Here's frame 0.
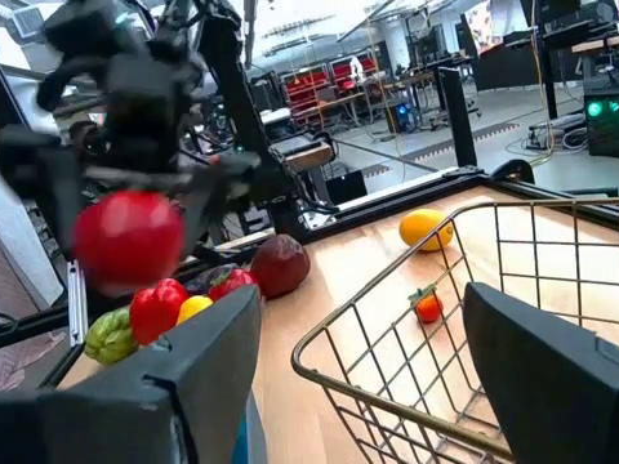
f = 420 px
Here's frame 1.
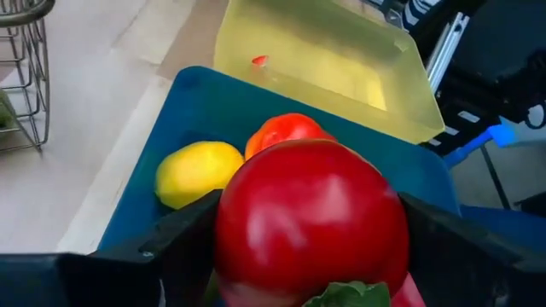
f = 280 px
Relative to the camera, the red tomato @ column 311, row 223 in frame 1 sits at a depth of 7 cm.
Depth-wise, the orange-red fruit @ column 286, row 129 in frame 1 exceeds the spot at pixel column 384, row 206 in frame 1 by 12 cm.
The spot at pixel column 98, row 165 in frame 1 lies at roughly 20 cm from the camera.
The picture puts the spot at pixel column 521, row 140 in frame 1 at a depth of 56 cm.
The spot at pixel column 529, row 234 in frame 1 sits 53 cm from the camera.
